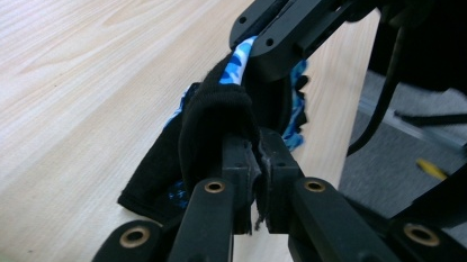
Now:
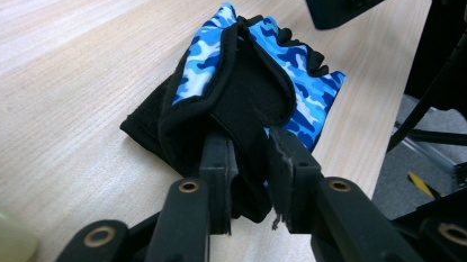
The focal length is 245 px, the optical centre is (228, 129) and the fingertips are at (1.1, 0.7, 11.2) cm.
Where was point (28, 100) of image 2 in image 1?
[46, 187]
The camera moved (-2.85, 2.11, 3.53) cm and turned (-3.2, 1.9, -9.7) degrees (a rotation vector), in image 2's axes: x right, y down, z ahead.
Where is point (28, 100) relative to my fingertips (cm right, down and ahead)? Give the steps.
Match in image 1: (46, 187)
Lens distortion: small
With the camera's turn undone = (46, 187) rotated by (3.2, -1.9, 9.7) degrees = (28, 142)
Shift in y = 142 - 100 = 42 px
Pixels from centre = 142 - 129 = 13 px
Depth = (focal length × move down - pixels from centre × move ahead) / shift = (245 × 2.11 - 13 × 3.53) / 42 = (516.95 - 45.89) / 42 = 471.06 / 42 = 11.2 cm
Right of the camera ≈ -9.3 cm
Down from the camera ≈ -1.4 cm
Offset = (right, down, depth) - fingertips = (-9.3, -1.4, 11.2) - (1.1, 0.7, 11.2) = (-10.4, -2.1, 0.0) cm
If I closed now, would that point be between the fingertips? no
